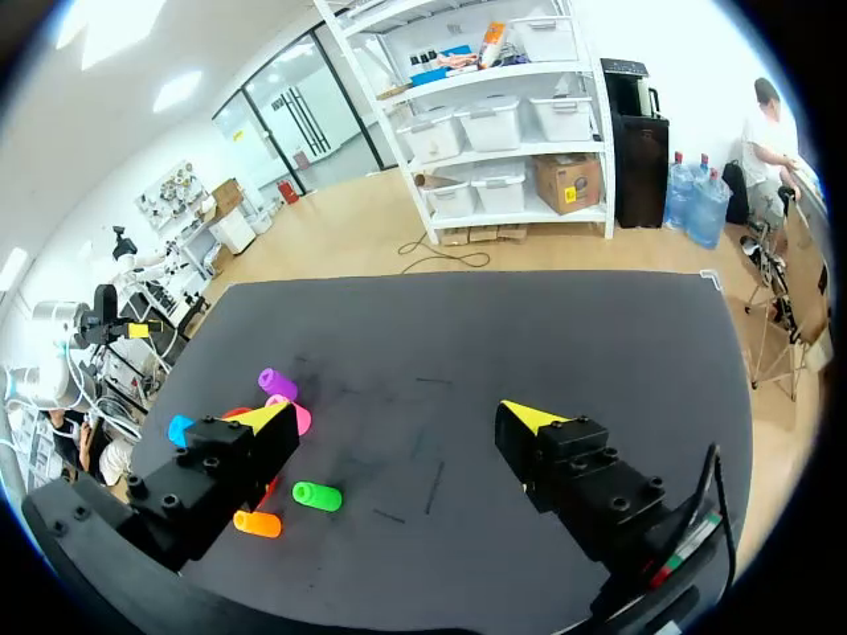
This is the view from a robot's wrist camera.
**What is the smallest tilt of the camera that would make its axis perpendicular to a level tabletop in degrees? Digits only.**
44

